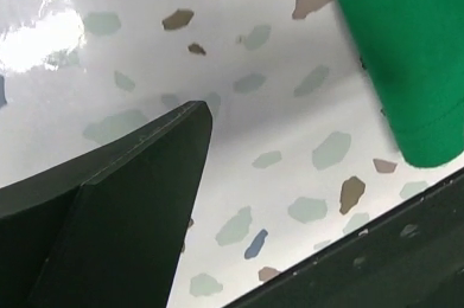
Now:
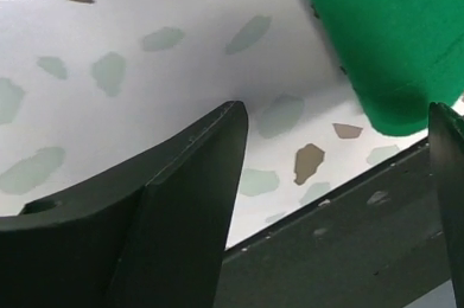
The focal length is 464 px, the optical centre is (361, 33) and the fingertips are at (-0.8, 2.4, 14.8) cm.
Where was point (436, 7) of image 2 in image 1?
[456, 60]
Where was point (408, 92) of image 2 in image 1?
[436, 128]
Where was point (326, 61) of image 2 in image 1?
[370, 104]
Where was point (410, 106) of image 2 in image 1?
[437, 140]
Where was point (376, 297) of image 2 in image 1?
out of view
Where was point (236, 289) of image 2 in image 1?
out of view
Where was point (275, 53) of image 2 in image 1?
[331, 97]
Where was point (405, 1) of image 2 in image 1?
[432, 55]
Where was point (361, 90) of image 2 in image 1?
[396, 128]
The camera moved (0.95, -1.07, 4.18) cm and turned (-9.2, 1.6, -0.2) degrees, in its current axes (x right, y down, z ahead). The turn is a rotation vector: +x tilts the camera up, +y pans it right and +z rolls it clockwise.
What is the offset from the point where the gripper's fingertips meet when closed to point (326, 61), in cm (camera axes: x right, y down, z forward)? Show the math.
Same point in image 1: (370, 104)
Lens distortion: small
With the camera's turn undone = (370, 104) rotated by (9.2, -1.6, 0.2) degrees = (357, 29)
Shift in y = 29 - 61 = -32 px
Pixels from centre = 29 - 33 = -4 px
Depth = (focal length × move down - pixels from centre × move ahead) / shift = (464 × (-1.07) - (-4) × 4.18) / (-32) = (-496.48 - (-16.72)) / (-32) = -479.76 / (-32) = 15.0 cm
Right of the camera = (x - centre x) × depth / focal length = (326 - 361) × 15.0 / 464 = -1.1 cm
Down from the camera = (y - centre y) × depth / focal length = (61 - 33) × 15.0 / 464 = 0.9 cm
Offset = (right, down, depth) - fingertips = (-1.1, 0.9, 15.0) - (-0.8, 2.4, 14.8) = (-0.3, -1.5, 0.2) cm
Between the fingers? maybe
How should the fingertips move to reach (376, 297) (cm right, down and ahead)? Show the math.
Same point in image 1: out of view, so can't triangulate
Depth ≈ 23.4 cm
Right of the camera ≈ 0.8 cm
Down from the camera ≈ 13.5 cm
Offset = (right, down, depth) - fingertips = (0.8, 13.5, 23.4) - (-0.8, 2.4, 14.8) = (1.6, 11.1, 8.6) cm
Between the fingers? no
